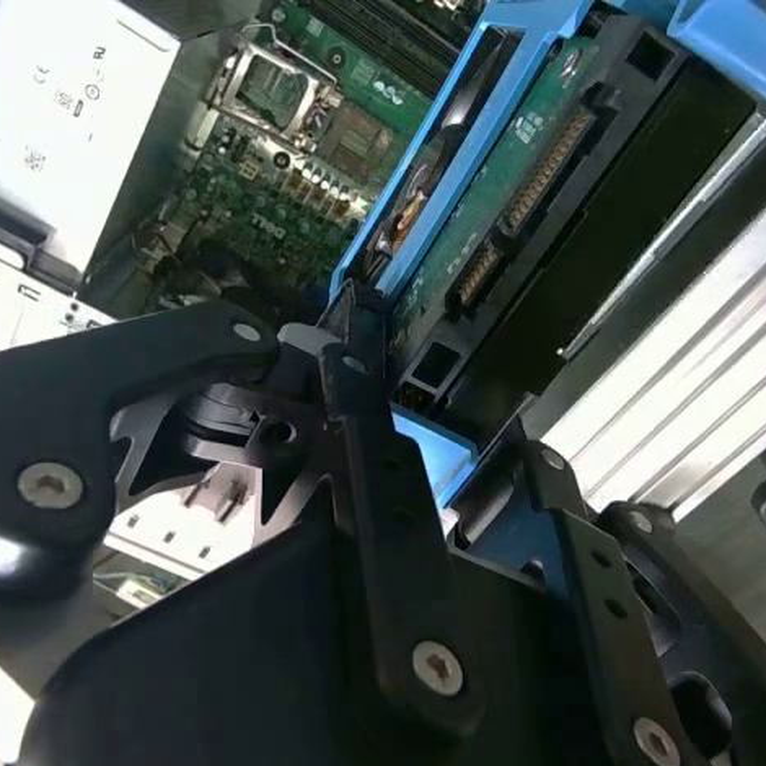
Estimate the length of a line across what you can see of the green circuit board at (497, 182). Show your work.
Real span ≈ 6.8 cm
Endpoints: (392, 350), (587, 39)
Span in pixels = √((587 − 392)² + (350 − 39)²) = 367 px
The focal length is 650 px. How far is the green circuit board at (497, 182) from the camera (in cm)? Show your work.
Distance from the camera = focal length × real span ÷ span in pixels = 650 × 6.8 ÷ 367 = 12.0 cm
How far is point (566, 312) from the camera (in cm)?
12.1
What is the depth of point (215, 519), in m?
0.609
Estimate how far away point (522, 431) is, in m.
0.133
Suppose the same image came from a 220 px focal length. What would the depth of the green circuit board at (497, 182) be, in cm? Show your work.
Distance from the camera = focal length × real span ÷ span in pixels = 220 × 6.8 ÷ 367 = 4.1 cm
